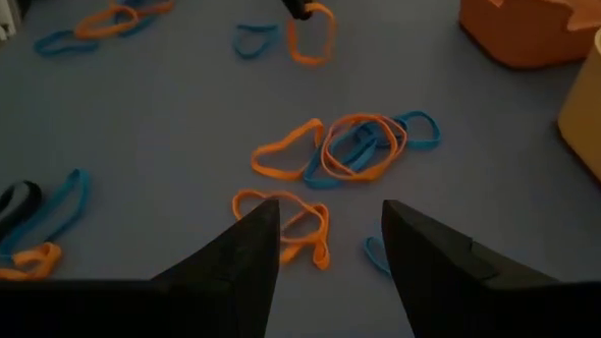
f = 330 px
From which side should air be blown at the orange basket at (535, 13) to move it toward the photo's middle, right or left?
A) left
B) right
B

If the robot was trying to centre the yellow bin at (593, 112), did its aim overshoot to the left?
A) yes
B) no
A

